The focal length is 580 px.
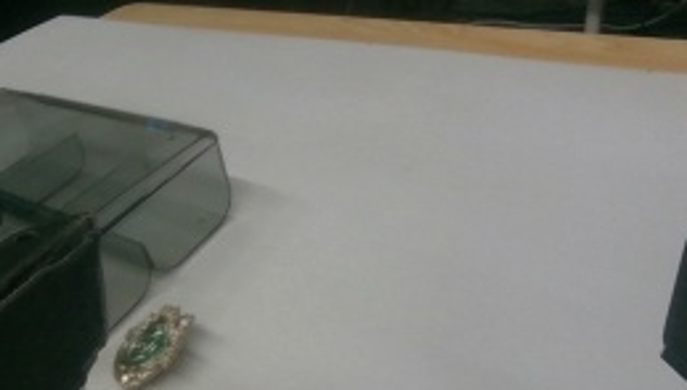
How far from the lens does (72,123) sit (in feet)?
1.115

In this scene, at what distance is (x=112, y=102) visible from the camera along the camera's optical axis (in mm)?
440

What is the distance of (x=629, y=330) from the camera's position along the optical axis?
219 millimetres

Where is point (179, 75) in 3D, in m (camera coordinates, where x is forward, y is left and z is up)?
(0.464, 0.133, 0.096)

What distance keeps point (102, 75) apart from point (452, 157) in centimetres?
32.1

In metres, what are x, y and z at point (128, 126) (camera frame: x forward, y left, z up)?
(0.312, 0.117, 0.038)

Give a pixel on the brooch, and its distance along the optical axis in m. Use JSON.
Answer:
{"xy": [152, 351], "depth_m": 0.225}

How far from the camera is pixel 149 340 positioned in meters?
0.229

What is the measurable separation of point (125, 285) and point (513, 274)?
0.168 m

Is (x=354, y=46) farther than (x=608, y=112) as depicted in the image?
Yes

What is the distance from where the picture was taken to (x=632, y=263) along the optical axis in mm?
246

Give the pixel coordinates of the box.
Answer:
[33, 184]

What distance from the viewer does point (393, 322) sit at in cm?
23.6

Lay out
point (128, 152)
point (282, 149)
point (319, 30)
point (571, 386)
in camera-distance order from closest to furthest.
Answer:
point (571, 386)
point (128, 152)
point (282, 149)
point (319, 30)

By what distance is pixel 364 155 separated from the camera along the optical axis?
1.106ft

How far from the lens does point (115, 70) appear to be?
0.492 meters

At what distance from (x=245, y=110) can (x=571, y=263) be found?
24.1cm

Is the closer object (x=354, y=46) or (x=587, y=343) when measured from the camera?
(x=587, y=343)

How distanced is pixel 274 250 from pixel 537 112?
7.18 inches
